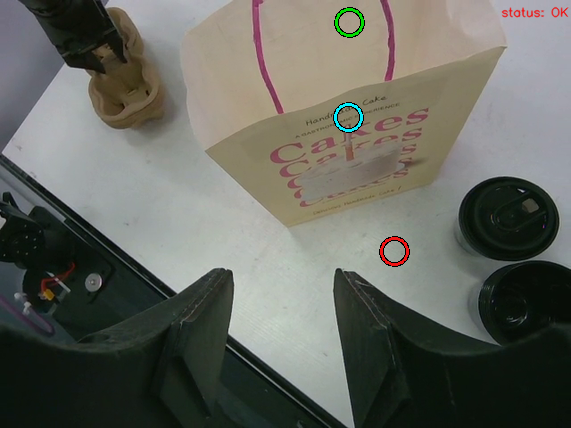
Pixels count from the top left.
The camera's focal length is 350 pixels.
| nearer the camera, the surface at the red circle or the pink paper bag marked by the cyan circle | The pink paper bag marked by the cyan circle |
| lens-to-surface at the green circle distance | 32.1 centimeters |
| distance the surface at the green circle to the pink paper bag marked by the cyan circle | 12.1 centimeters |
